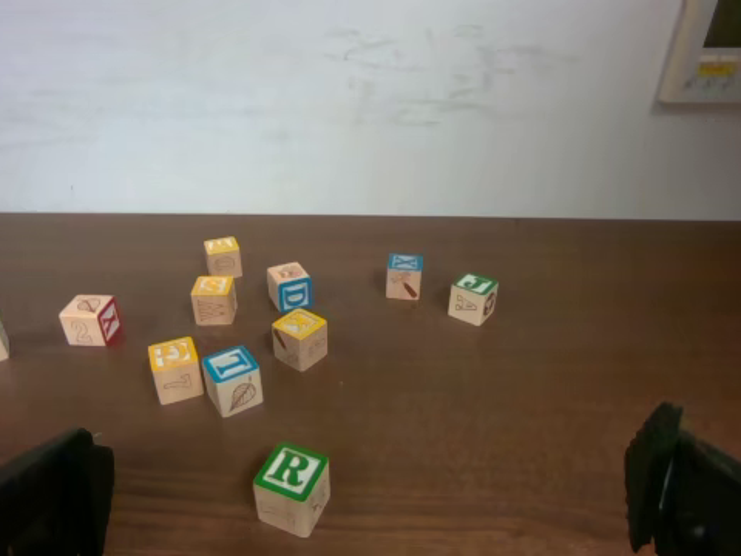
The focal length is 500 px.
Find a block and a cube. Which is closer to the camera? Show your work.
Block: at (292, 485), depth ≈ 25.1 cm
Cube: at (298, 326), depth ≈ 36.9 cm
Depths: 25.1 < 36.9
Closer to the camera: block
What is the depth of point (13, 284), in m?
0.48
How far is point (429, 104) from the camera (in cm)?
55.7
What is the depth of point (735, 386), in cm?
35.8
